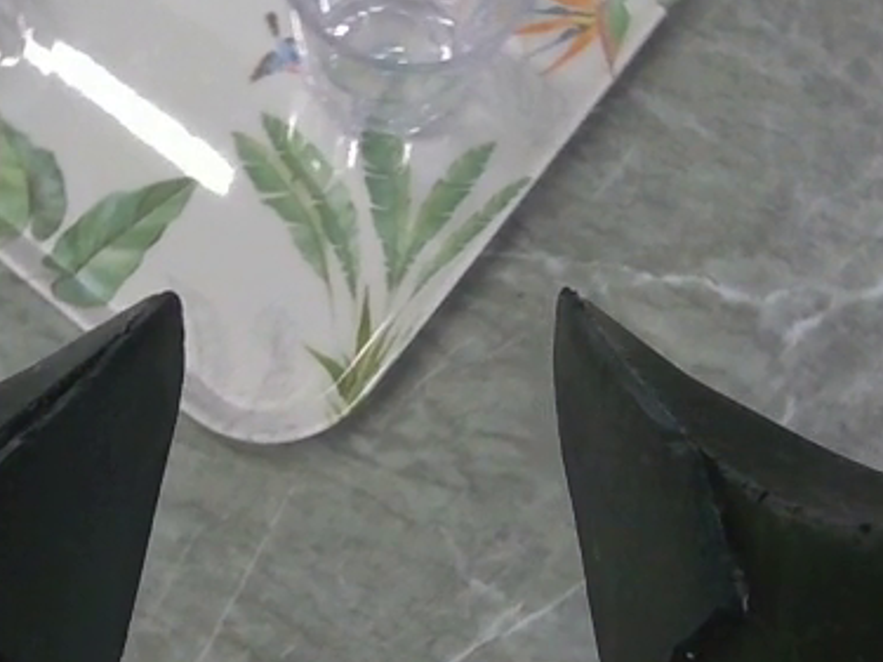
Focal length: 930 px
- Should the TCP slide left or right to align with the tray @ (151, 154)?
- Left.
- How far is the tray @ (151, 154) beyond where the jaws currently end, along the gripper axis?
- Around 16.3 centimetres.
